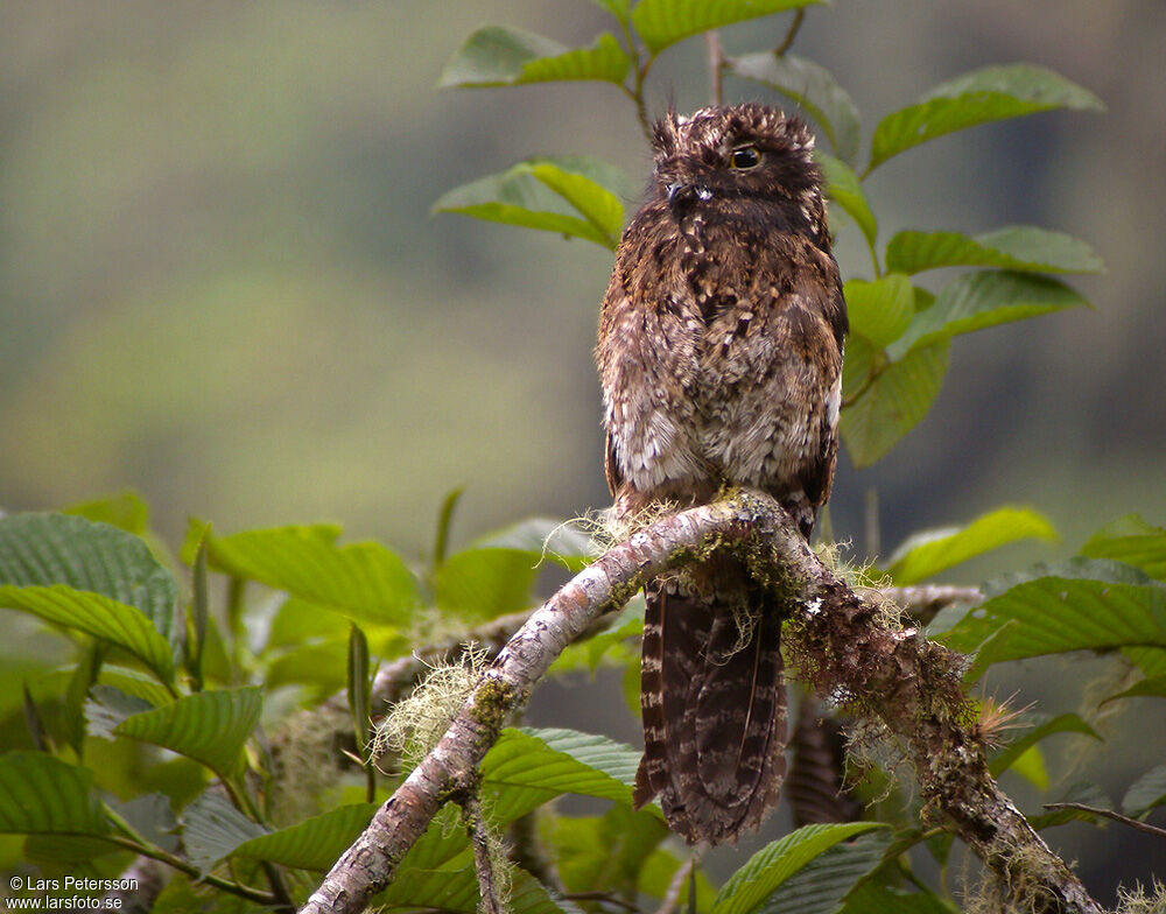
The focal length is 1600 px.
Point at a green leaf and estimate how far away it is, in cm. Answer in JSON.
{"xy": [977, 106], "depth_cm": 77.2}
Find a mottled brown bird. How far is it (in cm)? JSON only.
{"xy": [718, 424], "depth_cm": 69.7}
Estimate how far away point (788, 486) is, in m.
0.71
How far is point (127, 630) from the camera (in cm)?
64.1
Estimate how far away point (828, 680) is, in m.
0.61
